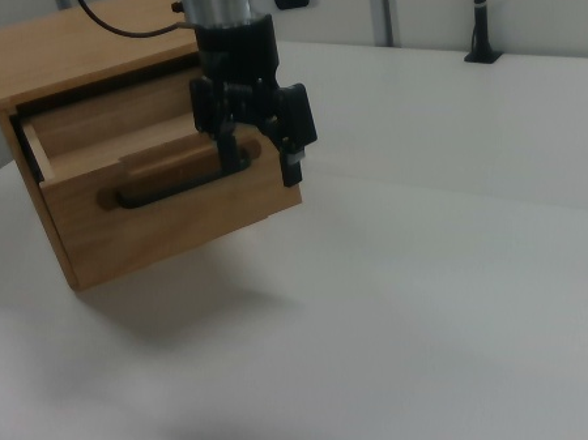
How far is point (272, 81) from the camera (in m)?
0.766
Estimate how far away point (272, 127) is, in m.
0.773
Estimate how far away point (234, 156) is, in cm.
85.4
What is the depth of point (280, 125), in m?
0.780
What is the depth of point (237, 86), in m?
0.780
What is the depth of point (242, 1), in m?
0.716
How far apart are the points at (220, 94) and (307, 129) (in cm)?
10.3
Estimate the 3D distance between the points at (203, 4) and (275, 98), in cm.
10.9
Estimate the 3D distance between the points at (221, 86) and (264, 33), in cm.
8.1
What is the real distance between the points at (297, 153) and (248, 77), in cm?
8.8
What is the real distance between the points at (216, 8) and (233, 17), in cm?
1.7
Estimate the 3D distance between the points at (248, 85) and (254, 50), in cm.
4.0
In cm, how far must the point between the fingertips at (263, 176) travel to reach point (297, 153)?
6.5
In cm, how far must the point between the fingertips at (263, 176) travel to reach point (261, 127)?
7.4
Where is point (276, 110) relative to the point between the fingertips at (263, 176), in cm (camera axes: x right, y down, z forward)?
1.9, -6.3, -4.7
